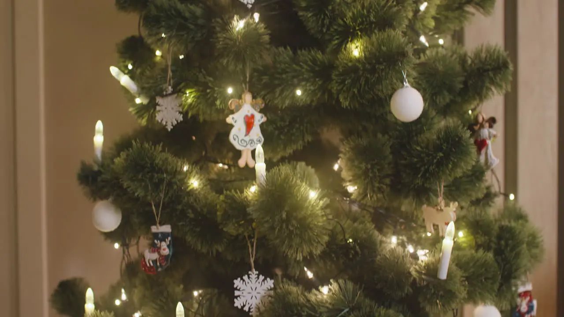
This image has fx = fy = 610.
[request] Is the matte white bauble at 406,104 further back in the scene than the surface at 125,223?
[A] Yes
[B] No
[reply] [B] No
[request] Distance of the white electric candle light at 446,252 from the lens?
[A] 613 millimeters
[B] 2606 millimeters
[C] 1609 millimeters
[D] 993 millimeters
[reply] [D] 993 millimeters
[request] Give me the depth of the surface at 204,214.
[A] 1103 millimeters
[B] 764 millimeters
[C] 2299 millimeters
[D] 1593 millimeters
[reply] [A] 1103 millimeters
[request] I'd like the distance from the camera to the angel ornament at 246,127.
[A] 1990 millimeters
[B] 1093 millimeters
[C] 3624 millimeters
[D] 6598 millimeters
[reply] [B] 1093 millimeters
